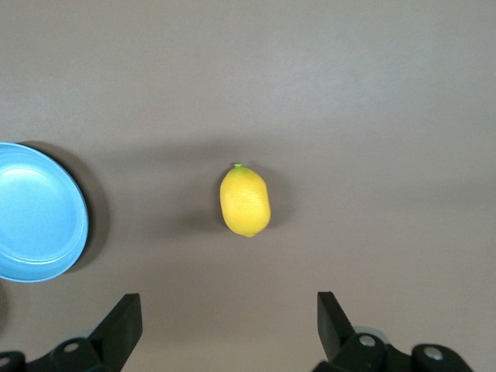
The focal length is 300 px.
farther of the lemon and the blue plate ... the blue plate
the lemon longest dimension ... 9 cm
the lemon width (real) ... 6 cm
